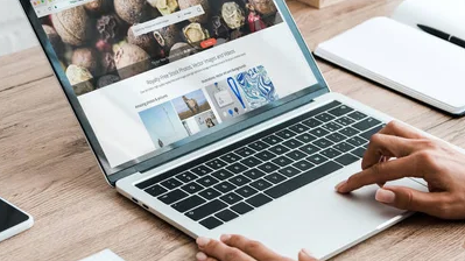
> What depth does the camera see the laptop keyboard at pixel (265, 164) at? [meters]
1.320 m
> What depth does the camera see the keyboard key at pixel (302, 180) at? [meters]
1.296 m
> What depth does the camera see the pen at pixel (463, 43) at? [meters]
1.548 m
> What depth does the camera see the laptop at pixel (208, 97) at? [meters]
1.375 m
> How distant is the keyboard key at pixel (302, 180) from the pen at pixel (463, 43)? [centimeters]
35.0 cm
